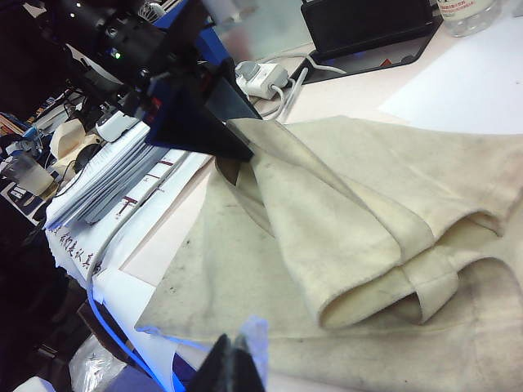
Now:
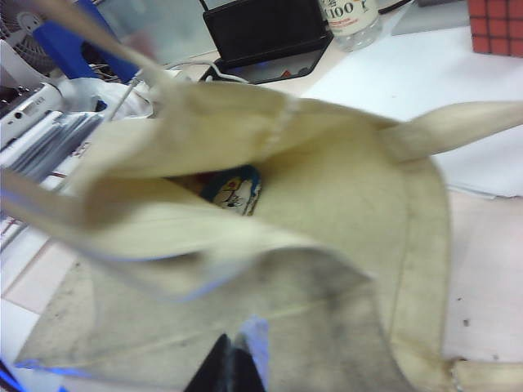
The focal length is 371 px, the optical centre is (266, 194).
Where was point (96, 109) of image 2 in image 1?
hidden
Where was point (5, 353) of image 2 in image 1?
[125, 319]
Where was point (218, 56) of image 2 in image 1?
[313, 48]
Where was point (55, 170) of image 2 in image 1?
[163, 158]
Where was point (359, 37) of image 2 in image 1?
[473, 21]
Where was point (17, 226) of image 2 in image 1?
[131, 208]
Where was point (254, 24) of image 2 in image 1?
[354, 13]
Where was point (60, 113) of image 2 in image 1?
hidden
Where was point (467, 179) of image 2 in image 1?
out of view
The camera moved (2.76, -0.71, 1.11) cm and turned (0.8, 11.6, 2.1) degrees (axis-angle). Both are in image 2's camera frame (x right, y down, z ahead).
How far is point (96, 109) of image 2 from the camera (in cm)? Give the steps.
Match in image 1: hidden, so can't triangulate
Depth: about 77.8 cm
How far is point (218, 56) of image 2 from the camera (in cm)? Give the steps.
Match in image 1: (313, 48)
Lens distortion: small
With the camera's turn undone = (313, 48) rotated by (-0.8, -11.6, -2.1) degrees = (232, 54)
Shift in x = 232 - 218 = 14 px
Pixels from centre = 232 - 266 = -34 px
Depth = (focal length * move right - pixels from centre * move ahead) / shift = (371 * 2.76 - (-34) * 1.11) / 14 = (1023.96 - (-37.74)) / 14 = 1061.7 / 14 = 75.8 cm
